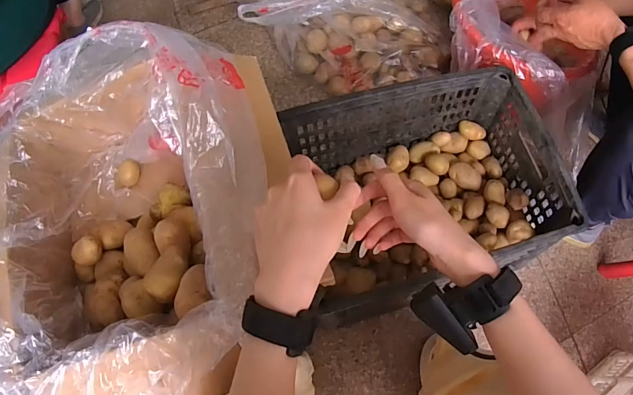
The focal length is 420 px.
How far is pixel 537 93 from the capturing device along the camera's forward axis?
2.377 feet

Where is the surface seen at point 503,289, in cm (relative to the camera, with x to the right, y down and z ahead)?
(14.2, 6.7, 28.6)

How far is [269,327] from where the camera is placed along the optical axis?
10.98 inches

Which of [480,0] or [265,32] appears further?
[265,32]

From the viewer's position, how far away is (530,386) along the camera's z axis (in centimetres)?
26.8

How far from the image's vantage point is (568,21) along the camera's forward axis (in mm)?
471

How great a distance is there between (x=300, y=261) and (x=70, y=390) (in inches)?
12.92

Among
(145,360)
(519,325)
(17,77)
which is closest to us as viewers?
(519,325)

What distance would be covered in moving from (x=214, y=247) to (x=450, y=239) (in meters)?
0.233

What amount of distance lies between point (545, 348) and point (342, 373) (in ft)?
1.892

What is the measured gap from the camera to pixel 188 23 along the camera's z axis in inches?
46.45

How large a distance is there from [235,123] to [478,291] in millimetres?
342

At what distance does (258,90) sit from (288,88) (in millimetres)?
493

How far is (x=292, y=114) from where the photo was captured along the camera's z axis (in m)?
0.694

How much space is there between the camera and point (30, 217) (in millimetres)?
480

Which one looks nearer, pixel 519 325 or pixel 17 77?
pixel 519 325

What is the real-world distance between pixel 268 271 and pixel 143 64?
401mm

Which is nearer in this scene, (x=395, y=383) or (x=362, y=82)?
(x=395, y=383)

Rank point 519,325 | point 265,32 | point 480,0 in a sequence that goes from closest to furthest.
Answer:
point 519,325 → point 480,0 → point 265,32

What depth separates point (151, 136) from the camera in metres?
0.609

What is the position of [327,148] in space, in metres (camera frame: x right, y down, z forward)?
(0.021, -0.096, 0.801)

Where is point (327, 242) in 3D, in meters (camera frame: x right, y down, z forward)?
(0.008, 0.033, 0.308)

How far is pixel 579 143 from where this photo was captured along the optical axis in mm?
888
